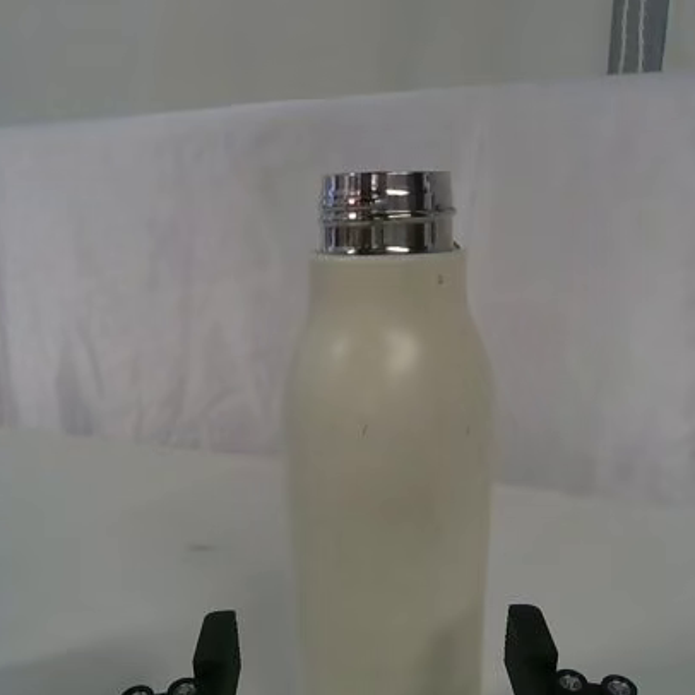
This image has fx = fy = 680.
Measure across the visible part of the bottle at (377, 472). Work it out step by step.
Actual size ≈ 6.3 cm
Endpoints: (288, 472), (490, 472)
Size in the image = 490 - 288 = 202 px
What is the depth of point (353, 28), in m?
0.78
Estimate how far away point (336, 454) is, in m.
0.20
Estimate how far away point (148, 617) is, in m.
0.37
